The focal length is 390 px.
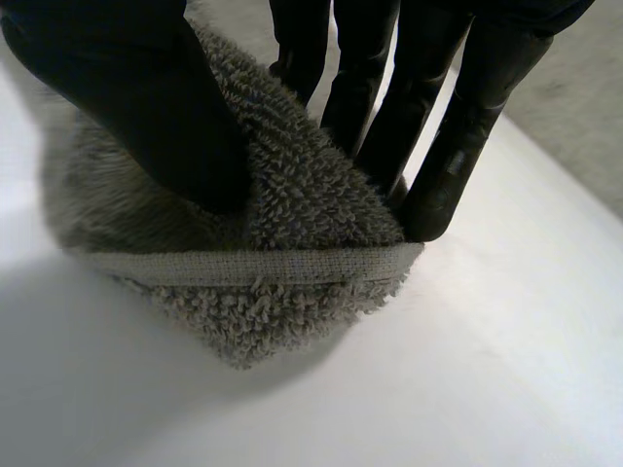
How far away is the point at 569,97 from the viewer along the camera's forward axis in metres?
0.572

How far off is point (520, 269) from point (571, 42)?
481 millimetres

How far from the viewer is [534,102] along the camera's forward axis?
1.970 feet

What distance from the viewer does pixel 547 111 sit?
594 mm

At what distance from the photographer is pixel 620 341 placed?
0.899 ft

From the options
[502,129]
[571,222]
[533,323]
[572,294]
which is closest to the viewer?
[533,323]

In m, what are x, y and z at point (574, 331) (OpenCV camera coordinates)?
(0.175, 0.066, 0.249)

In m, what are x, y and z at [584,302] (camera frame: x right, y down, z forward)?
(0.210, 0.054, 0.288)

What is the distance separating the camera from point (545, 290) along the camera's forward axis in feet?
0.869

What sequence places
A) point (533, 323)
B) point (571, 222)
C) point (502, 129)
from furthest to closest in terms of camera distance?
point (502, 129) → point (571, 222) → point (533, 323)

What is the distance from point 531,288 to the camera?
255 mm

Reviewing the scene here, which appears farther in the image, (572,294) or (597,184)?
(597,184)

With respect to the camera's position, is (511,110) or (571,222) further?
(511,110)

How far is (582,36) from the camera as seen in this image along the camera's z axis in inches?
21.39

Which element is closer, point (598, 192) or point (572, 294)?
point (572, 294)

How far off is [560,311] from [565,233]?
0.494 ft

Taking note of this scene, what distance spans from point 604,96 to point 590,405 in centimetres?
52.8

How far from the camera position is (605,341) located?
26.3 cm

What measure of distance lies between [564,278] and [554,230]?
0.081 metres

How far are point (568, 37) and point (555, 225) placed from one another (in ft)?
1.176

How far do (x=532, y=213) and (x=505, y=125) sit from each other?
26.3 cm

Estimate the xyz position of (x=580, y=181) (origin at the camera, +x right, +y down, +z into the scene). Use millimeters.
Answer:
(428, -77, 596)

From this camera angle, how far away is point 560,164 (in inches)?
23.84
